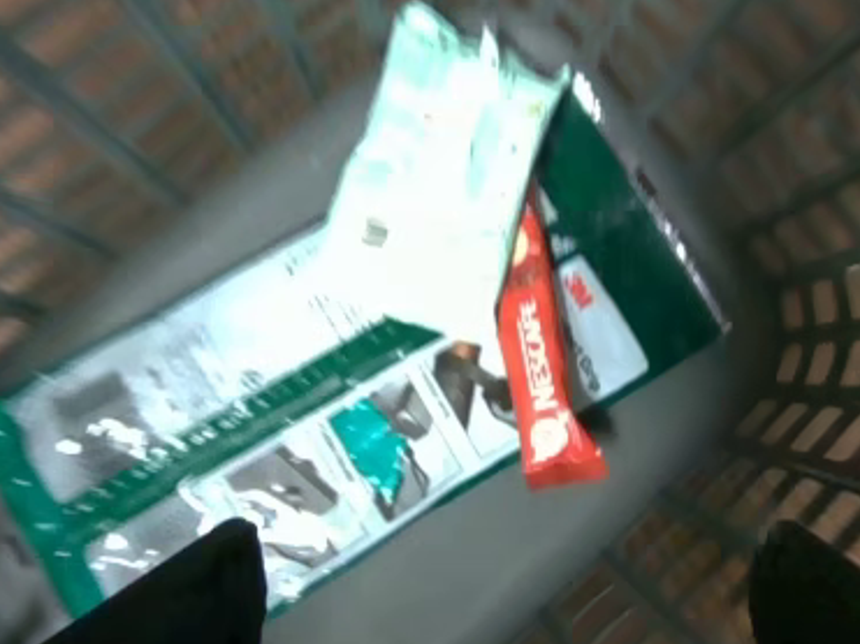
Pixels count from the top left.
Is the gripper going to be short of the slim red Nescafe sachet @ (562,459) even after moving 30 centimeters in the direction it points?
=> no
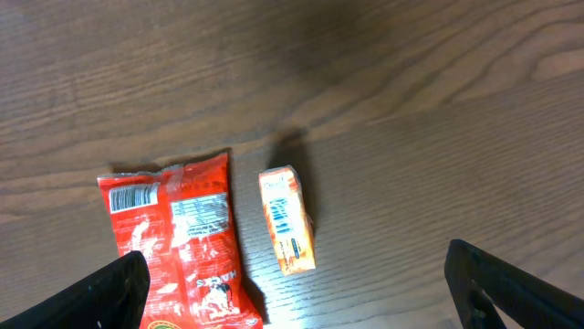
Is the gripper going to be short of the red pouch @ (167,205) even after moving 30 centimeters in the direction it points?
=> no
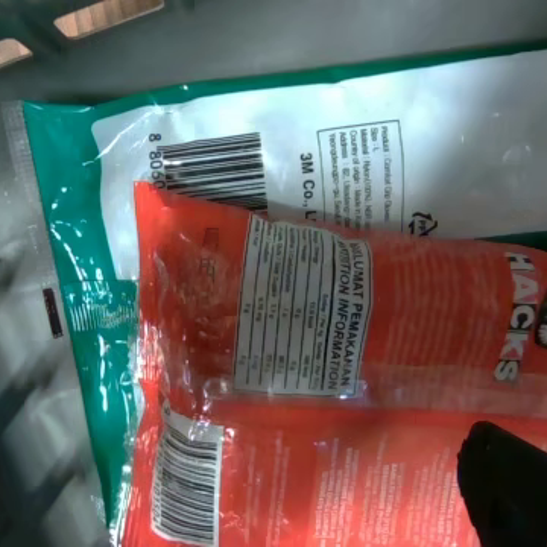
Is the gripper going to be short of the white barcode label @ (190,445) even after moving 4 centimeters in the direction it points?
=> no
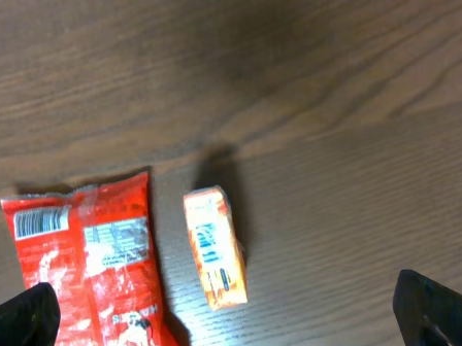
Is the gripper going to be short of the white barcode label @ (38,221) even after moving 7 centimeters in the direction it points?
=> yes
